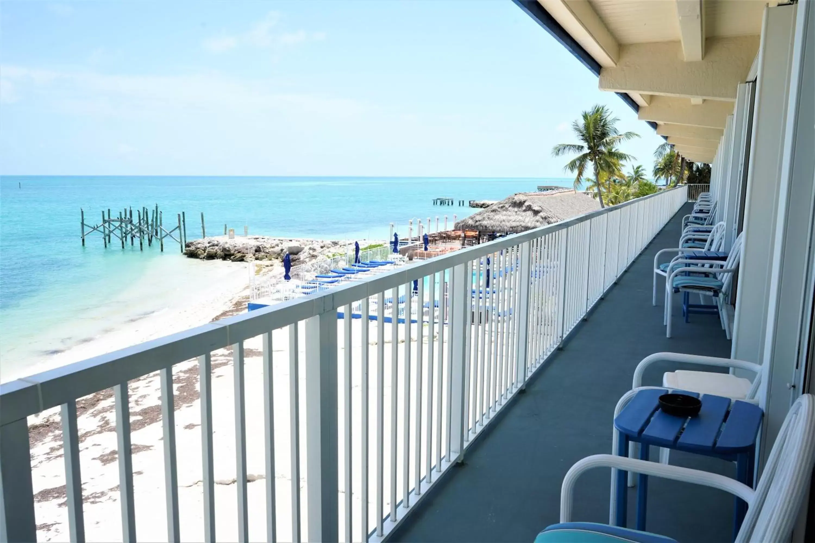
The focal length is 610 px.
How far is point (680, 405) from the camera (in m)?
2.121
